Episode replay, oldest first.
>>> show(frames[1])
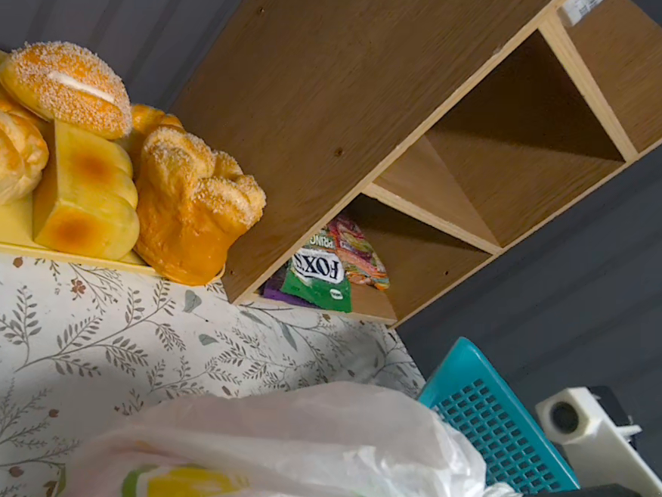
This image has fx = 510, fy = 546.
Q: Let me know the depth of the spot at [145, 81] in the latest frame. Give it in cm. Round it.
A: 57 cm
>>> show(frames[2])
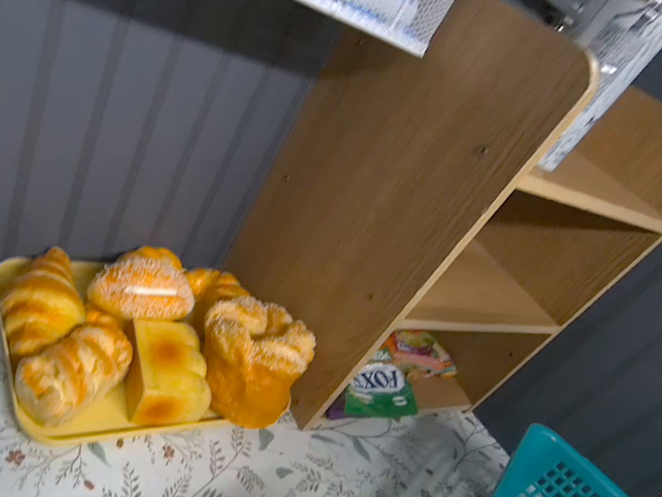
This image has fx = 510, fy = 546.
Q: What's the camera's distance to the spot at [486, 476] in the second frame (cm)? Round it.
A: 70 cm
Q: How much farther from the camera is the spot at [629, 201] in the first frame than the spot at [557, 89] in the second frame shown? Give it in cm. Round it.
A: 29 cm
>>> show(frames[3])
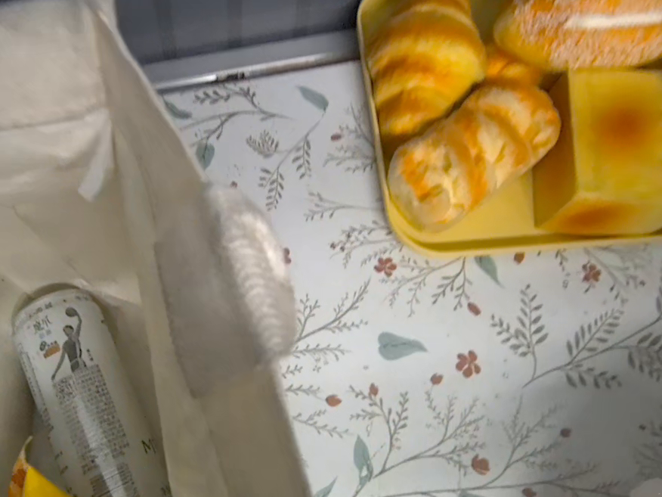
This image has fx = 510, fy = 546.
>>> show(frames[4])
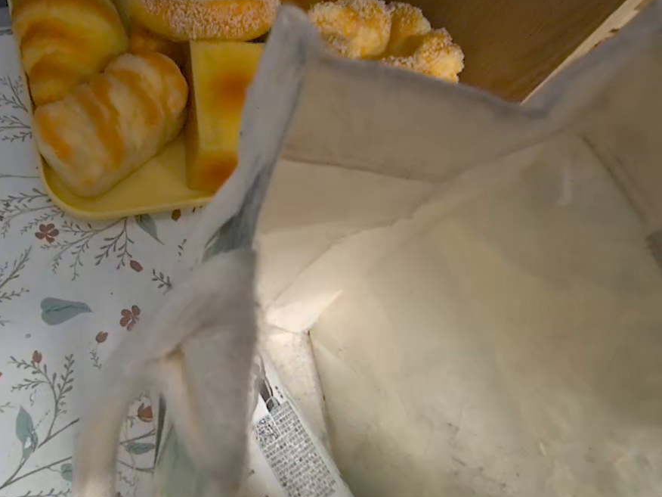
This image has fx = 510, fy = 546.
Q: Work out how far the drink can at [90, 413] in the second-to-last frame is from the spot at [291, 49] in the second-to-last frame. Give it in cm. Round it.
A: 32 cm
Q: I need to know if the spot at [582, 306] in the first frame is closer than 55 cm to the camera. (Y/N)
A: N
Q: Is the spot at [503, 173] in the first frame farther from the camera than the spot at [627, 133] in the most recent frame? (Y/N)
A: Y
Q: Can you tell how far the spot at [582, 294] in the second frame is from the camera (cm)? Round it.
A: 71 cm
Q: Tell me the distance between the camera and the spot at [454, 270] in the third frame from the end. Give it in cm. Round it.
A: 68 cm
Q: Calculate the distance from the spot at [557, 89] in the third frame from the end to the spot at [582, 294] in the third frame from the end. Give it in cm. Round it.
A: 35 cm
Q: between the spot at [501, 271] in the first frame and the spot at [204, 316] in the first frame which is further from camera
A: The spot at [501, 271] in the first frame
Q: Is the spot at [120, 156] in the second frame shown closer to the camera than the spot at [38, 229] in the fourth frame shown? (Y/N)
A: N
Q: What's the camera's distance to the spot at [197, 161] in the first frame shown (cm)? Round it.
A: 46 cm
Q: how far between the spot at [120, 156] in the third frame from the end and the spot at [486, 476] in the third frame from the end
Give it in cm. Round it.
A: 59 cm
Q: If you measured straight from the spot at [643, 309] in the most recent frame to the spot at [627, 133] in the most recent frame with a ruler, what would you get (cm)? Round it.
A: 6 cm
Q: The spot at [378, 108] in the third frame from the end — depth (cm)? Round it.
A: 54 cm
